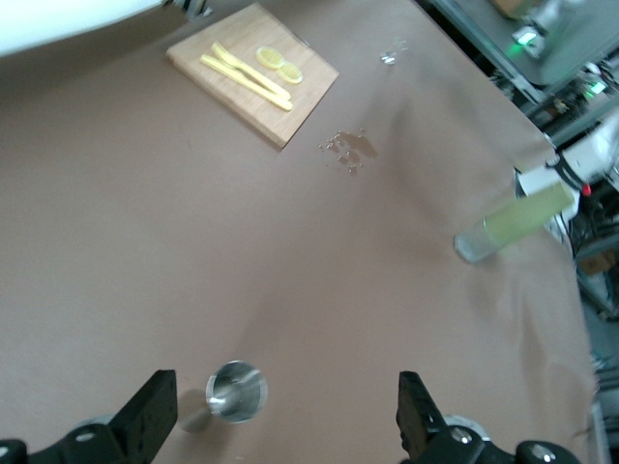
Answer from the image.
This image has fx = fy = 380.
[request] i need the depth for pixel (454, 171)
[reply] 38.7 inches
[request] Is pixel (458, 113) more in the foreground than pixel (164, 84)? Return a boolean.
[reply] False
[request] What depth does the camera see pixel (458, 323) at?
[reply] 27.0 inches
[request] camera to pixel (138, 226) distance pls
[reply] 17.5 inches
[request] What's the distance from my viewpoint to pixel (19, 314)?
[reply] 13.5 inches
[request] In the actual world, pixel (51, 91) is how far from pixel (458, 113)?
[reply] 44.3 inches
